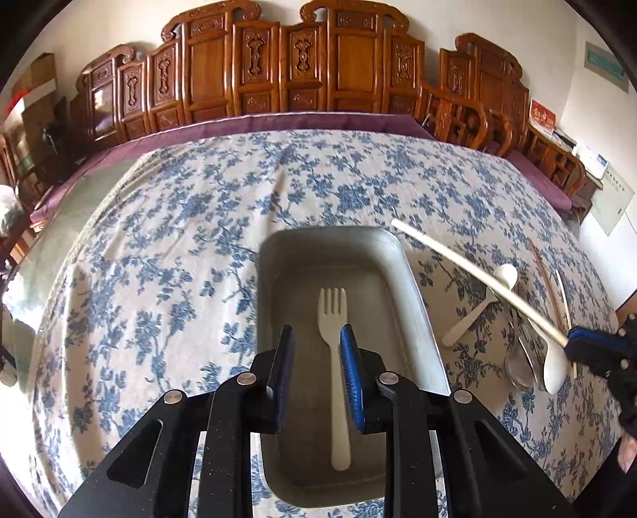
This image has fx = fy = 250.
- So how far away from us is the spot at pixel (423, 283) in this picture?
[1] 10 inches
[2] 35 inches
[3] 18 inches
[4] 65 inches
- 1
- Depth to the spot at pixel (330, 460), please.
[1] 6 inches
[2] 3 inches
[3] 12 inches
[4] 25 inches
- 1
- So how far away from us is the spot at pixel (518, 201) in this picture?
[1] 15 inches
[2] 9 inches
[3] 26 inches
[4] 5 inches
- 1
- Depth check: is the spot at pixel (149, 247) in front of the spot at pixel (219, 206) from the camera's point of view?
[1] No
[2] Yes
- 2
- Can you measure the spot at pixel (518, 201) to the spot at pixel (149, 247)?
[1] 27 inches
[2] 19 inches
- 1
